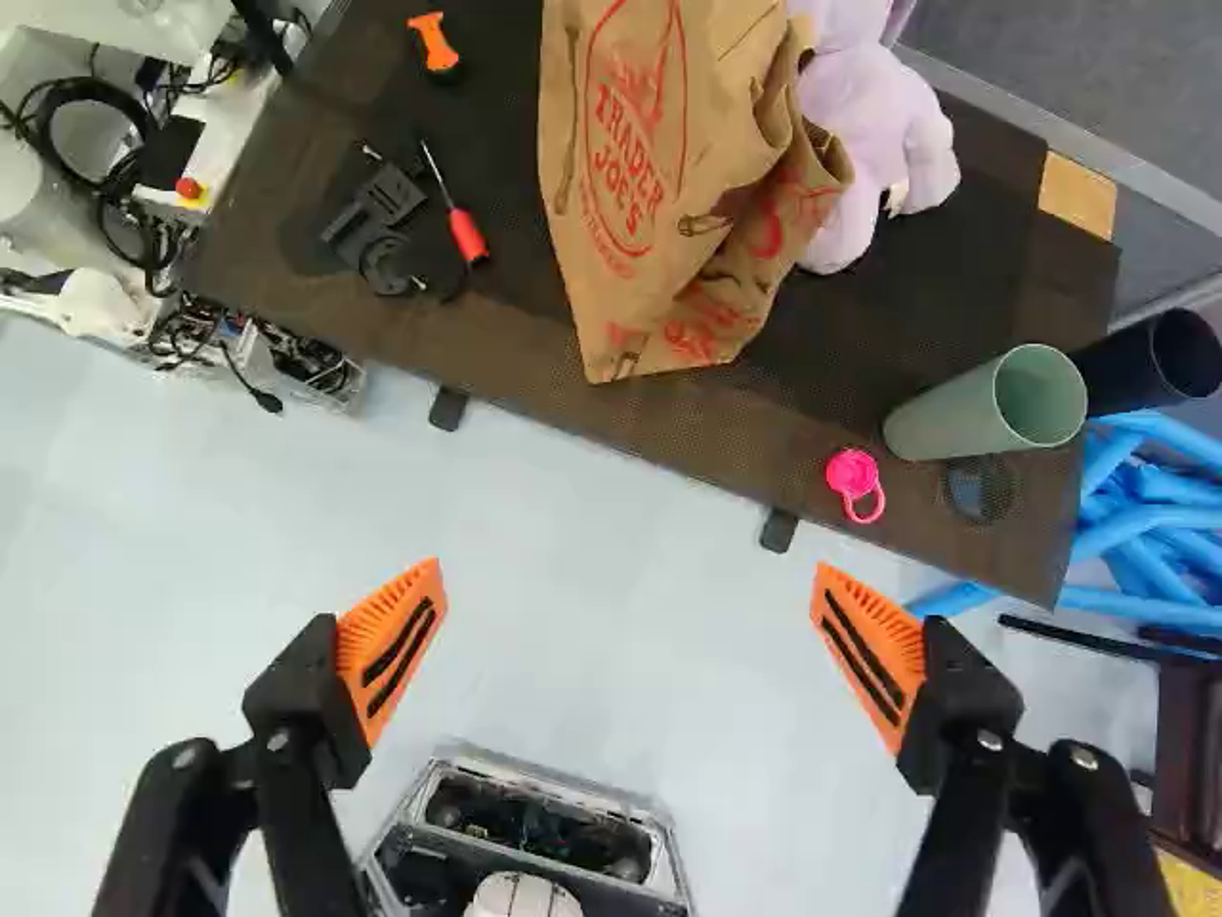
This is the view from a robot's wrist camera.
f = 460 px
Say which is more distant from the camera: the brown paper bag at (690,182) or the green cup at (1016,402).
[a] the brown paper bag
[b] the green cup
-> [b]
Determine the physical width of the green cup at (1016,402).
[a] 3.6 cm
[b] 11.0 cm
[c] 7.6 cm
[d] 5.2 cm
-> [c]
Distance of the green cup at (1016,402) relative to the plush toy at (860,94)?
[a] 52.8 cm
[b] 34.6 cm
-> [b]
